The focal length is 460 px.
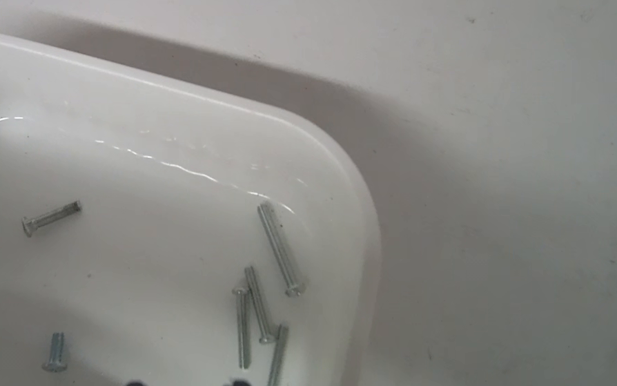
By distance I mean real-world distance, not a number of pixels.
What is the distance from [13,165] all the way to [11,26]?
99 mm

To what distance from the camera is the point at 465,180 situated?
26.4 centimetres

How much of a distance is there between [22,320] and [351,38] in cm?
23.3

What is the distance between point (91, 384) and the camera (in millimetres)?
211

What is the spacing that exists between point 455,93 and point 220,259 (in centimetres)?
15.2

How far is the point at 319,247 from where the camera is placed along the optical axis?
239 millimetres

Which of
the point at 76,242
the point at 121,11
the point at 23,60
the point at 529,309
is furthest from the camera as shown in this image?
the point at 121,11

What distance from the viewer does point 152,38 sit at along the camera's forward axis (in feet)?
0.889

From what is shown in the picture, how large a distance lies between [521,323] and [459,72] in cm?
12.1

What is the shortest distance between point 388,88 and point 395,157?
0.039 meters

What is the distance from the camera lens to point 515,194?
0.265 metres

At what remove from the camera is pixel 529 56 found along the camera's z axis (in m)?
0.289

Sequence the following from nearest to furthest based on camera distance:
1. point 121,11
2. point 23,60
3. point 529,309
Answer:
point 23,60 < point 529,309 < point 121,11

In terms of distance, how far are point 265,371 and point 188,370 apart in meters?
0.035

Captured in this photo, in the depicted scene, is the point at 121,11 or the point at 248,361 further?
the point at 121,11

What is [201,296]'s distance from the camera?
0.750 ft

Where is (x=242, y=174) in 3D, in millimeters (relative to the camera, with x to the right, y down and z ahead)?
(-35, -9, 239)

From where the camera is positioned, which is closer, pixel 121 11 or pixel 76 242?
pixel 76 242

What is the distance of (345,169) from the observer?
0.196 meters

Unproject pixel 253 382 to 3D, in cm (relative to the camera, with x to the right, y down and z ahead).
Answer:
(-2.7, 7.9, 22.1)

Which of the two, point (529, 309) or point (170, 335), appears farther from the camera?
point (529, 309)

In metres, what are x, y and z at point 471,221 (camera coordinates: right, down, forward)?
(0.074, 0.011, 0.258)

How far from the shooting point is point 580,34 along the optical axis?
0.971 ft
